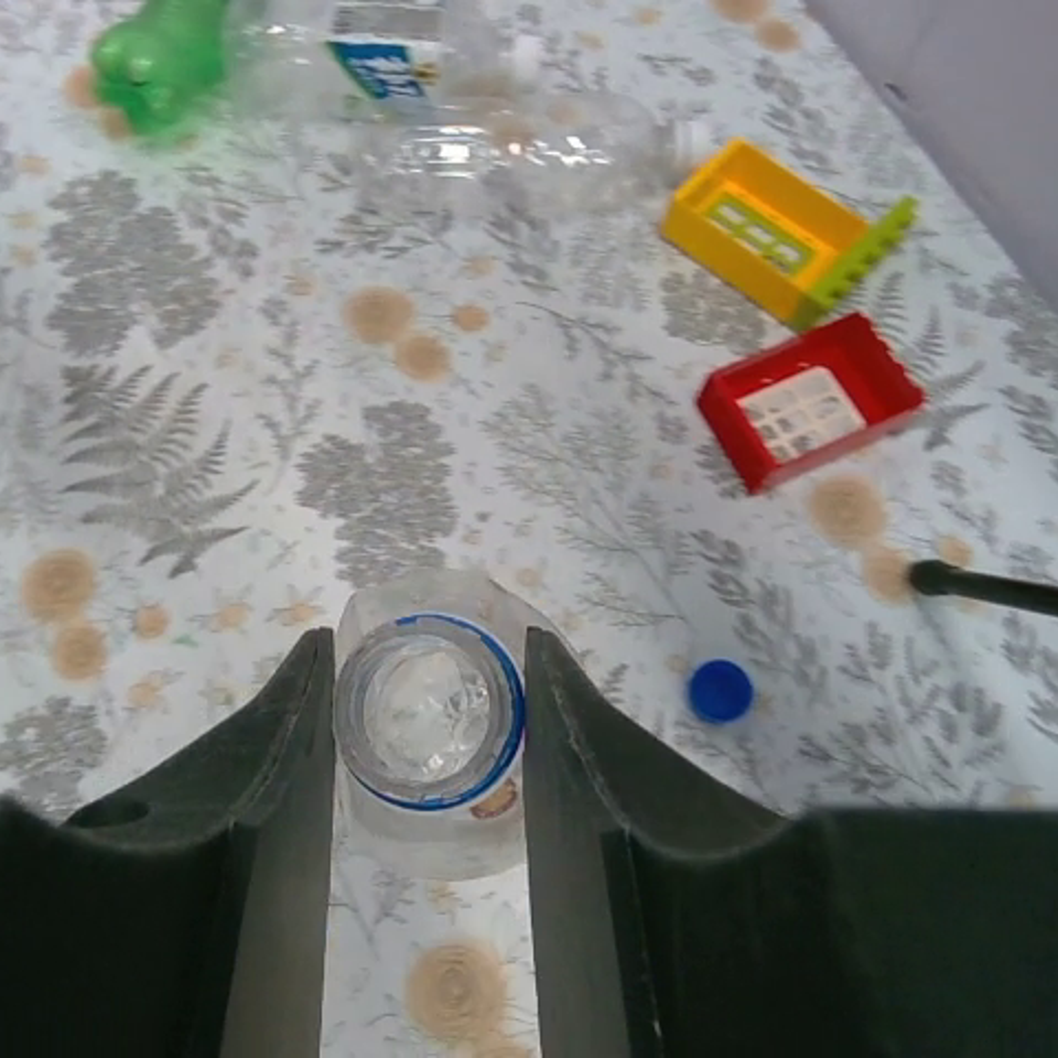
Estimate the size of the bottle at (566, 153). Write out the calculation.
Physical size ≈ 21.9 cm
Edge pixels: (361, 168), (713, 144)
Size in the image = √((713 − 361)² + (168 − 144)²) = 353 px
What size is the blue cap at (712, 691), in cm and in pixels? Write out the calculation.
Physical size ≈ 3.0 cm
Edge pixels: (688, 691), (752, 691)
Size in the image = 752 − 688 = 64 px
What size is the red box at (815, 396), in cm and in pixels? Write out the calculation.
Physical size ≈ 10.5 cm
Edge pixels: (718, 440), (895, 361)
Size in the image = √((895 − 718)² + (440 − 361)²) = 194 px
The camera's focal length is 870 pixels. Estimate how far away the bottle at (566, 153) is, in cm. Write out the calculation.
Depth = focal length × physical size ÷ size in the image = 870 × 21.9 ÷ 353 = 54.0 cm
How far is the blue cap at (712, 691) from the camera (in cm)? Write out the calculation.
Depth = focal length × physical size ÷ size in the image = 870 × 3.0 ÷ 64 = 40.8 cm
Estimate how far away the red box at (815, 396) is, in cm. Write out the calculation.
Depth = focal length × physical size ÷ size in the image = 870 × 10.5 ÷ 194 = 47.1 cm
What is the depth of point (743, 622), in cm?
44.6
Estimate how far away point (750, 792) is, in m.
0.417
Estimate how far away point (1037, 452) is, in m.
0.474
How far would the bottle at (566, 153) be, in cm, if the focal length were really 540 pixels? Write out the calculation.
Depth = focal length × physical size ÷ size in the image = 540 × 21.9 ÷ 353 = 33.5 cm
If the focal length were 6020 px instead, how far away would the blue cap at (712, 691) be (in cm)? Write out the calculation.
Depth = focal length × physical size ÷ size in the image = 6020 × 3.0 ÷ 64 = 282.2 cm
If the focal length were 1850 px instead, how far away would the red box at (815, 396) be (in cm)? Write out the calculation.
Depth = focal length × physical size ÷ size in the image = 1850 × 10.5 ÷ 194 = 100.1 cm
